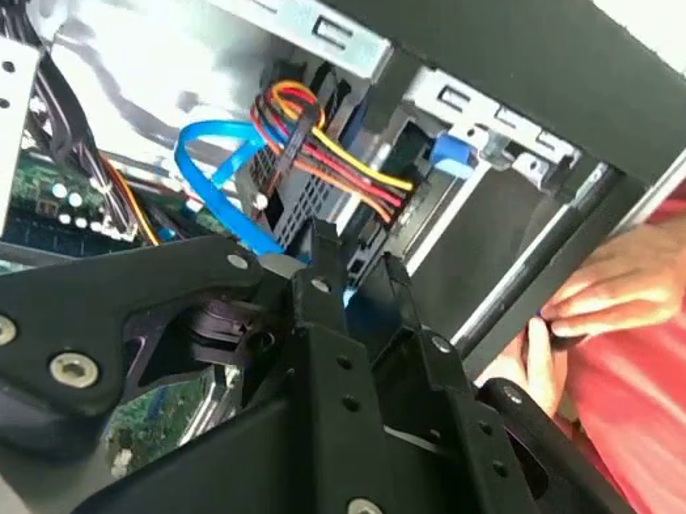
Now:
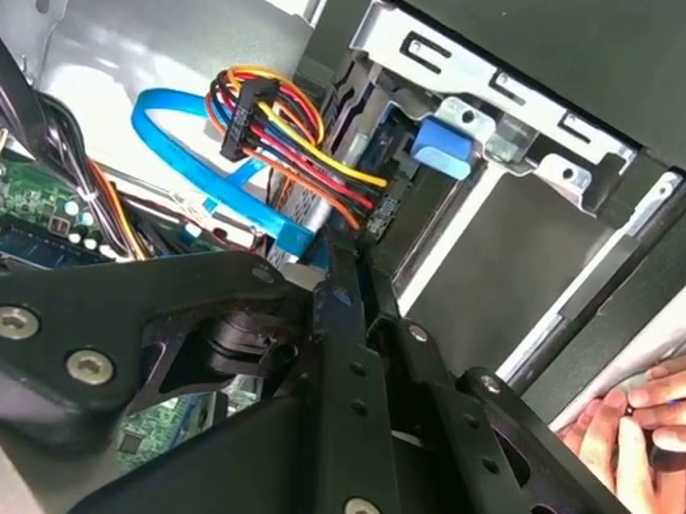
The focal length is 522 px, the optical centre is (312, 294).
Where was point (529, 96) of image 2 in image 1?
[519, 122]
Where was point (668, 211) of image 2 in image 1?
[598, 189]
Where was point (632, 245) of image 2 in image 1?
[575, 214]
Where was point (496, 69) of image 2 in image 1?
[499, 106]
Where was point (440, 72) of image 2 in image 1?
[462, 111]
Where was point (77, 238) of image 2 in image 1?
[68, 219]
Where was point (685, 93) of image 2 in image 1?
[616, 116]
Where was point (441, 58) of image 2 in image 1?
[464, 101]
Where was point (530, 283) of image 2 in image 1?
[492, 235]
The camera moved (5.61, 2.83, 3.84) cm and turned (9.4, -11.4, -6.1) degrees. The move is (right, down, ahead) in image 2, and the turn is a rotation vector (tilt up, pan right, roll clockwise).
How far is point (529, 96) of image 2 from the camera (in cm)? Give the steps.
In image 1: (519, 122)
Lens distortion: small
With the camera's turn undone = (519, 122) rotated by (-9.4, 11.4, 6.1) degrees = (655, 230)
Disparity in y = 230 − 96 = 134 px
Pixels from centre = 230 − 294 = -64 px
Depth = (focal length × move down − pixels from centre × move ahead) ÷ disparity = (522 × 2.83 − (-64) × 3.84) ÷ 134 = (1477.26 − (-245.76)) ÷ 134 = 1723.02 ÷ 134 = 12.9 cm
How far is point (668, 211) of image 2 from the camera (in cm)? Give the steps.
In image 1: (598, 189)
Lens distortion: small
With the camera's turn undone = (598, 189) rotated by (-9.4, 11.4, 6.1) degrees = (752, 308)
Disparity in y = 308 − 211 = 97 px
Pixels from centre = 308 − 294 = 14 px
Depth = (focal length × move down − pixels from centre × move ahead) ÷ disparity = (522 × 2.83 − 14 × 3.84) ÷ 97 = (1477.26 − 53.76) ÷ 97 = 1423.5 ÷ 97 = 14.7 cm
